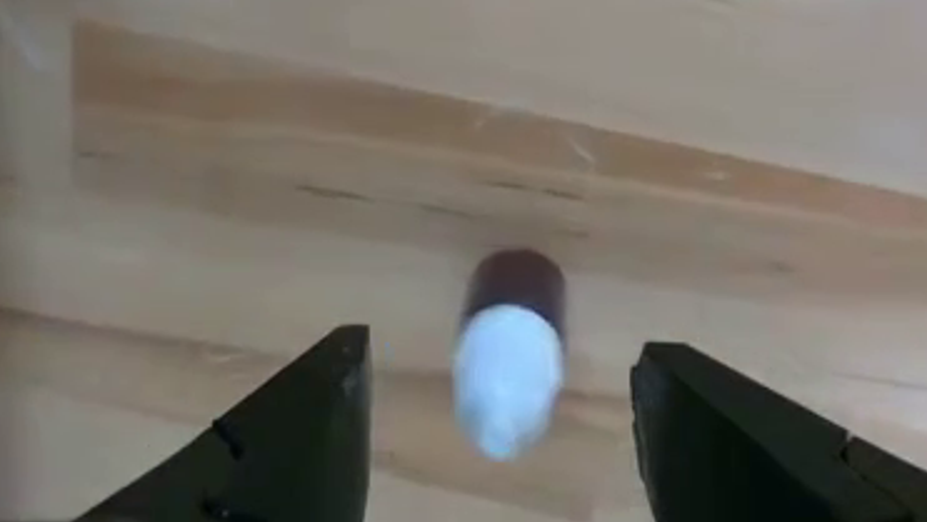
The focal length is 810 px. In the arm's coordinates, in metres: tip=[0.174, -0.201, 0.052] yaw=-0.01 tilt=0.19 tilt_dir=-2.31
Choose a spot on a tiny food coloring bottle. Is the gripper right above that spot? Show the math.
Tiny food coloring bottle: pixel (503, 348)
Going straight down, the gripper lands at: (527, 173)
Error right in the image ≈ -0.003 m
Error up in the image ≈ -0.019 m
Image right, in the arm's axes = (cos(yaw), sin(yaw)) = (cos(-0.01), sin(-0.01)) = (1.000, -0.010)
Image up, in the arm's axes = (-sin(yaw), cos(yaw)) = (0.010, 1.000)
Move = error right × image right + error up × image up = -0.003 × (1.000, -0.010) + (-0.019) × (0.010, 1.000) = (-0.003, -0.019) m
New position = tip + move = (0.174, -0.201) + (-0.003, -0.019) = (0.171, -0.220) m
Length of the move = √((-0.003)² + (-0.019)²) = 0.019 m
Lined up (within 0.02 m)? 0.019 < 0.02, so yes
